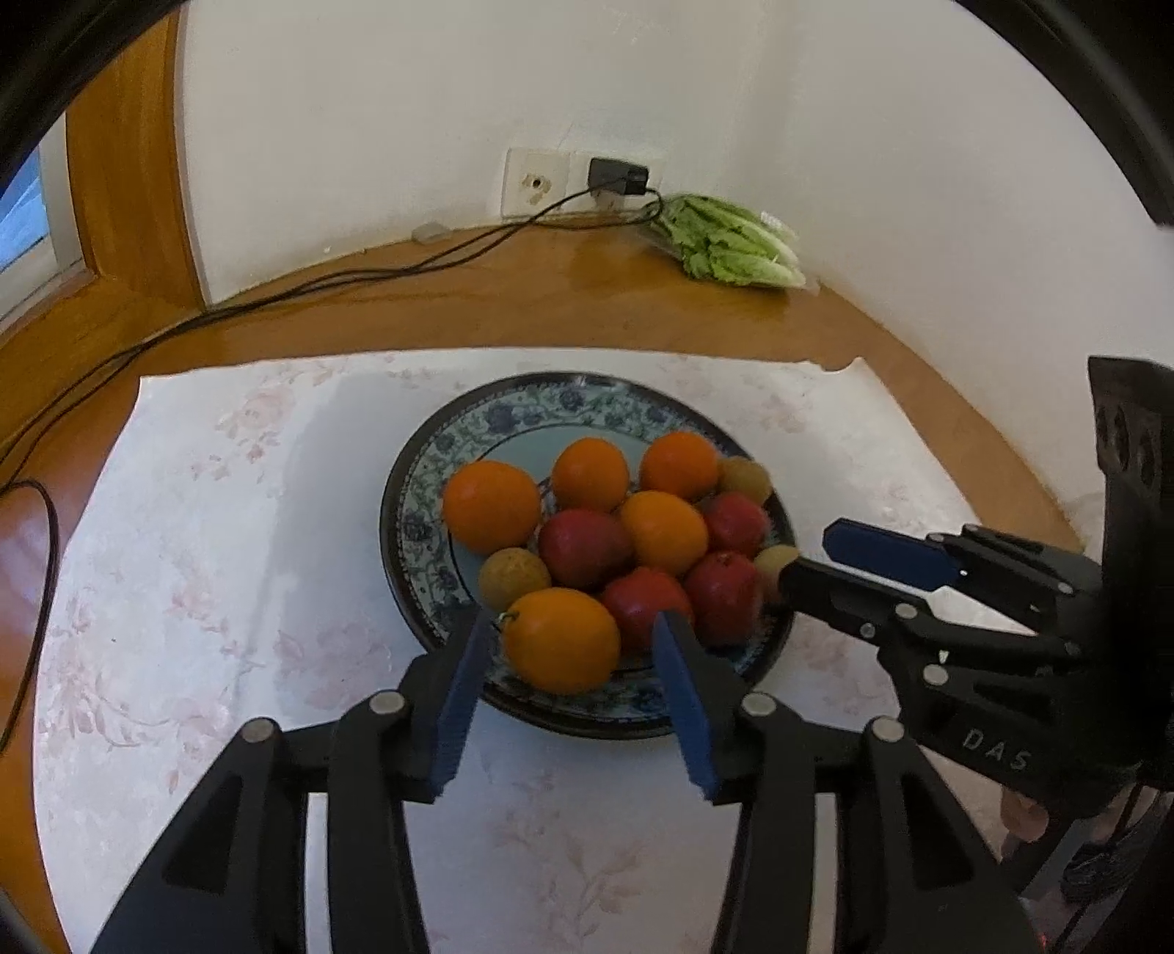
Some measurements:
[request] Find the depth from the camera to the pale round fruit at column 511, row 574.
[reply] Roughly 14.6 cm.
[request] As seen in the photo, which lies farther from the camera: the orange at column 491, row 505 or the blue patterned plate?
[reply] The blue patterned plate.
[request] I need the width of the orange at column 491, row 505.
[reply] Roughly 3.5 cm.
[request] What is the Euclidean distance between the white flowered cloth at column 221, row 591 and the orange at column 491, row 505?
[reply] Roughly 12.1 cm.
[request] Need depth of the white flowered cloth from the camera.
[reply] Roughly 14.2 cm.
